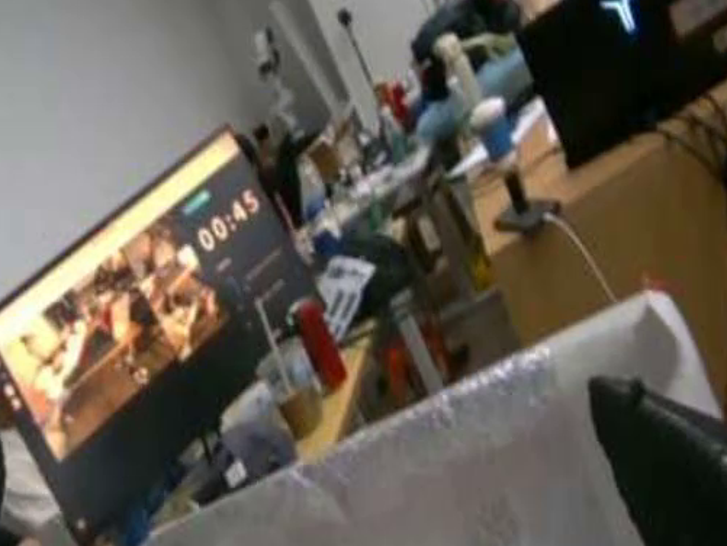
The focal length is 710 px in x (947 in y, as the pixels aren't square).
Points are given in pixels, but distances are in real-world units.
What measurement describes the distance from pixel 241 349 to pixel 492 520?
1092 mm

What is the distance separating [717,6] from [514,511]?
1099 mm

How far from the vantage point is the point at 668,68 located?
1316mm

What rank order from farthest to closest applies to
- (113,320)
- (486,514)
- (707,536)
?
1. (113,320)
2. (486,514)
3. (707,536)

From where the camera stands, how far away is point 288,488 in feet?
1.273

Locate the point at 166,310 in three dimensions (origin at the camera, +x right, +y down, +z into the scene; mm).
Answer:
(-388, 53, 1346)

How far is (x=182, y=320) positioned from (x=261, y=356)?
17.5 cm

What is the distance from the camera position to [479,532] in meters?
0.367

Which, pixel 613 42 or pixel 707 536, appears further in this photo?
pixel 613 42

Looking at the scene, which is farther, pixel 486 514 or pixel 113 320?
pixel 113 320

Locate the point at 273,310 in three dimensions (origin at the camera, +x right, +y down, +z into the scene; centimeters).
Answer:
(-18.9, 5.8, 145.3)

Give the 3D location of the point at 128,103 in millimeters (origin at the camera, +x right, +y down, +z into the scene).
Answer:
(-1567, -850, 4588)

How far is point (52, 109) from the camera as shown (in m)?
3.910

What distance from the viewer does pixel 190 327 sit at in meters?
1.365

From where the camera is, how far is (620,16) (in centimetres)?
130.3

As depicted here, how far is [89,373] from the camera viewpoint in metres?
1.249

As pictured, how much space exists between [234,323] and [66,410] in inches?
14.23

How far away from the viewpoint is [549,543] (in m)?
0.354

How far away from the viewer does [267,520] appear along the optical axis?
39.2 cm

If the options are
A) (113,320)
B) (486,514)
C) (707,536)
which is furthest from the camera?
(113,320)

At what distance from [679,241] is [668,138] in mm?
134

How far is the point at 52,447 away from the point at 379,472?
99.7cm
